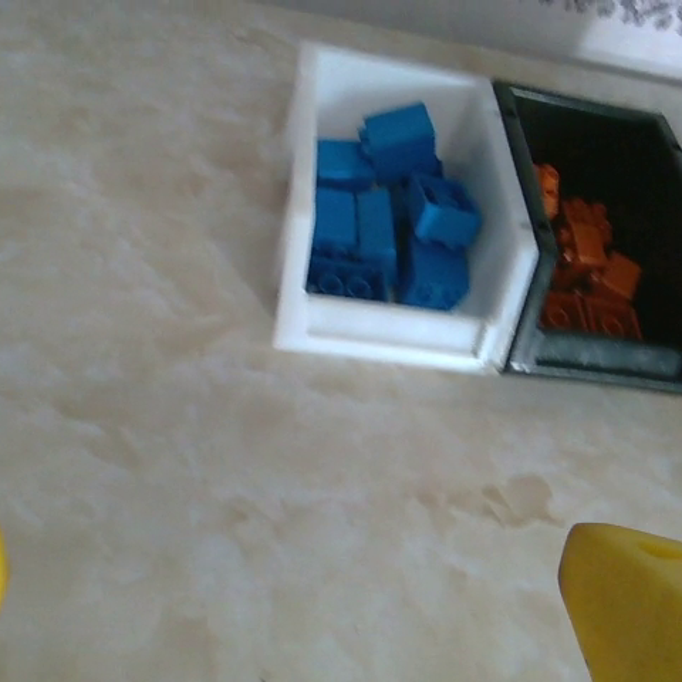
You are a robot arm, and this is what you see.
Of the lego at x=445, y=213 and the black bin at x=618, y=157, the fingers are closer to the lego.
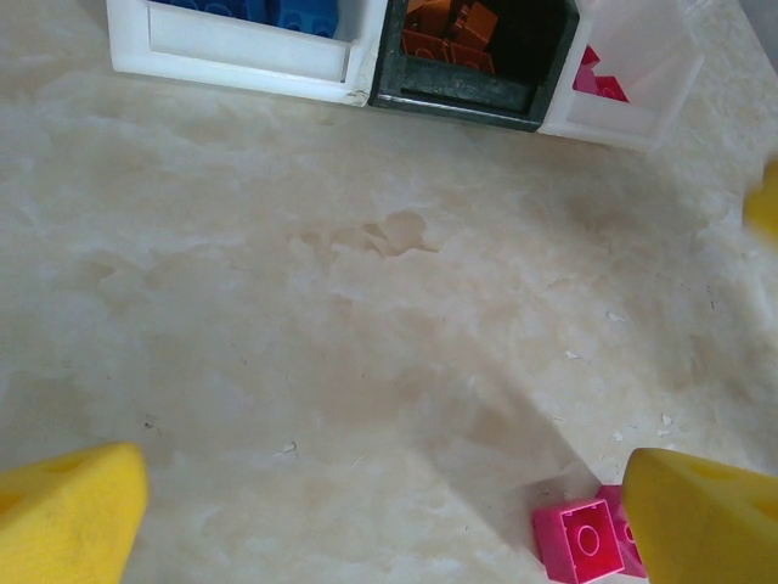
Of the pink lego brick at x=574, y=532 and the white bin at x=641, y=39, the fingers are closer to the pink lego brick.
